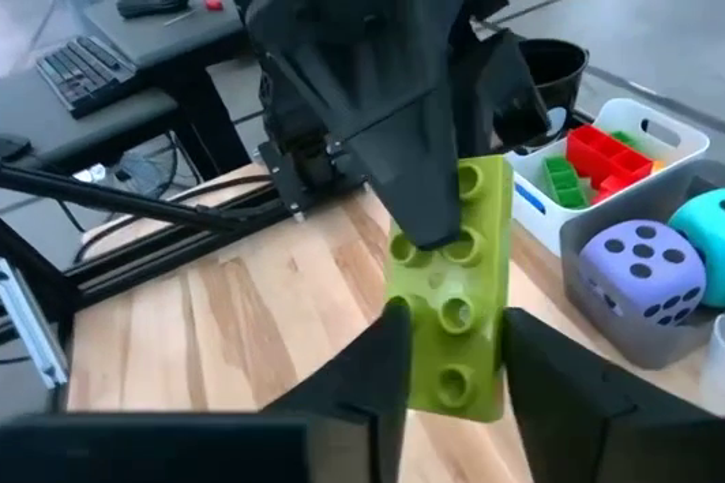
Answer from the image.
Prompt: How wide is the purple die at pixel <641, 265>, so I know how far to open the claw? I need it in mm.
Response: Around 99mm across.

